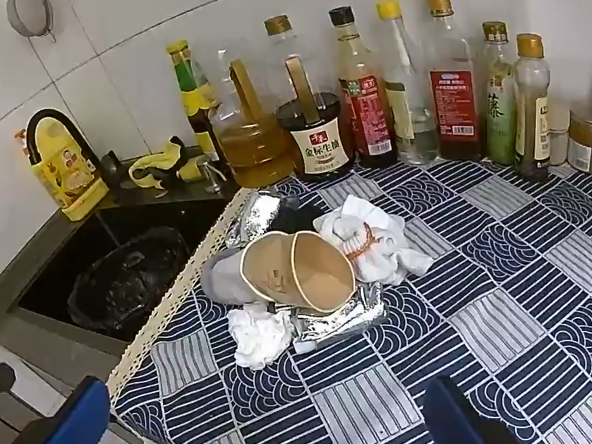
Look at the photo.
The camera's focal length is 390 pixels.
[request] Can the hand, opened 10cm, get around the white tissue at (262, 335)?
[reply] Yes
